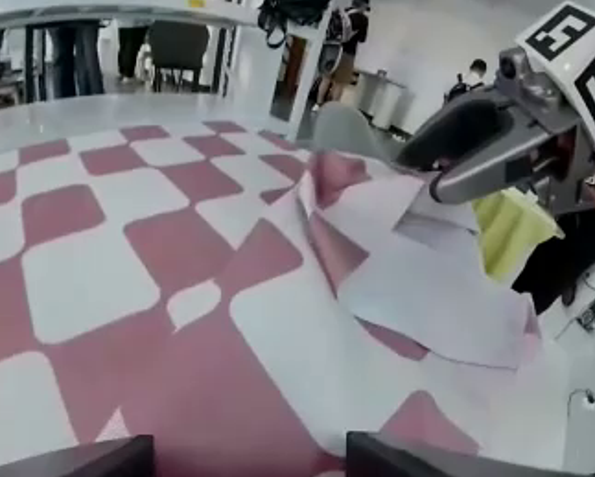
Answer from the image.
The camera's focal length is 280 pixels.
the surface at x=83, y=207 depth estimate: 18.9 centimeters
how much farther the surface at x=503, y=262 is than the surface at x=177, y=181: 97.8 centimeters
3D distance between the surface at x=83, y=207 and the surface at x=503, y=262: 157.8 centimeters
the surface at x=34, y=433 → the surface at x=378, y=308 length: 20.5 centimeters
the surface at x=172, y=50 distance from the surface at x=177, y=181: 214.9 centimeters
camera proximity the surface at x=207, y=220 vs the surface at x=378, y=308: The surface at x=378, y=308
